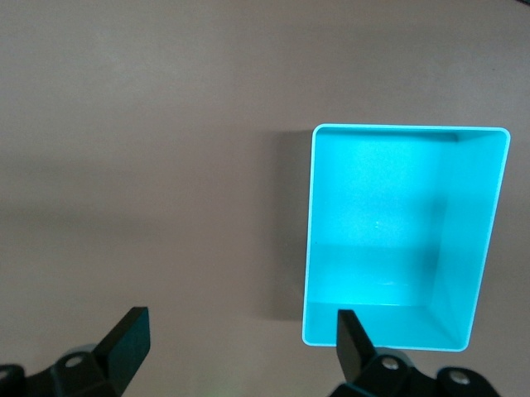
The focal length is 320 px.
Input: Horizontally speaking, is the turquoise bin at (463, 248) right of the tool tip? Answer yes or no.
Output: yes
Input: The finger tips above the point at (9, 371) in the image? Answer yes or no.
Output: Yes.
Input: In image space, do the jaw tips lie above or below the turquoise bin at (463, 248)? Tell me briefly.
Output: The jaw tips appear below the turquoise bin at (463, 248) in the photo.
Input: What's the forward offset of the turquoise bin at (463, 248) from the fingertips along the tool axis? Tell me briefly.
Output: Approx. 27.9 centimetres.
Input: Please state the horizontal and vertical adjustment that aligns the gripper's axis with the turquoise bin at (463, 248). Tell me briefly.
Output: Move the gripper 29.0 centimetres right and 4.2 centimetres down.
